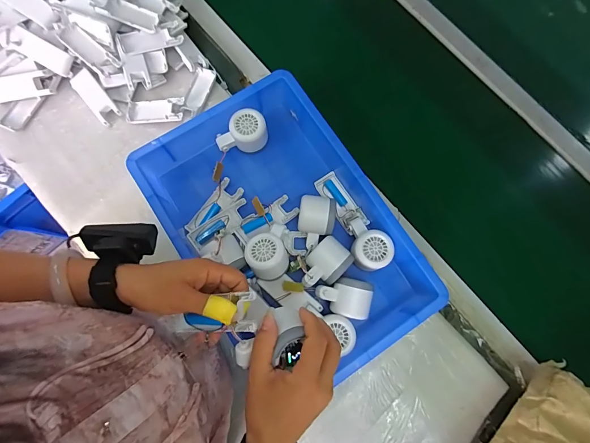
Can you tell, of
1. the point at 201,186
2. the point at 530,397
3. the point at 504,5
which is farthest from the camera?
the point at 504,5

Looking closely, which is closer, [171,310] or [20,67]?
[171,310]

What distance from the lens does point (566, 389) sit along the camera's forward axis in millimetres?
424

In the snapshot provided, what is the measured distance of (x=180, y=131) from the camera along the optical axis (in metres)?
0.505

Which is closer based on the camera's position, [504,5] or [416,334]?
[416,334]

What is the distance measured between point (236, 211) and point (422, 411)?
409mm

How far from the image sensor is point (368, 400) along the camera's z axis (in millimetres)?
502

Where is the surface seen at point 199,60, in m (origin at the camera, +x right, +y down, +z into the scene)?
(-0.174, -0.291, 0.609)

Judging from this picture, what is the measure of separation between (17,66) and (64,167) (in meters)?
0.188

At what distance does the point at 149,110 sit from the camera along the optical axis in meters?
0.583

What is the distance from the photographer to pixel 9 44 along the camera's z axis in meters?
0.566

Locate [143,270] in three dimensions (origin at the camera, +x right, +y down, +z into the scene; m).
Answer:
(-0.149, 0.048, 0.330)

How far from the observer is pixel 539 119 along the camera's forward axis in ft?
2.061

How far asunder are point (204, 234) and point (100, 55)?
13.86 inches

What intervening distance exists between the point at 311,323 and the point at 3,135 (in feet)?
2.021

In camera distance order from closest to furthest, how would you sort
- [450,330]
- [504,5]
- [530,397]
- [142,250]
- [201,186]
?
[142,250]
[530,397]
[450,330]
[201,186]
[504,5]

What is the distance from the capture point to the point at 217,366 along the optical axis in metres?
0.437

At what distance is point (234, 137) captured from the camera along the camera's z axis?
0.527 metres

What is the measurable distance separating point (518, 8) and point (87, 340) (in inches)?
35.61

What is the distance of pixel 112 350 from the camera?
10.76 inches

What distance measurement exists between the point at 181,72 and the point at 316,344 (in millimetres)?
531

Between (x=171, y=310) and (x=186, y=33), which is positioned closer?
(x=171, y=310)

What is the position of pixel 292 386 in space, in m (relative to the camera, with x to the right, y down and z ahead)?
(-0.002, 0.147, 0.300)
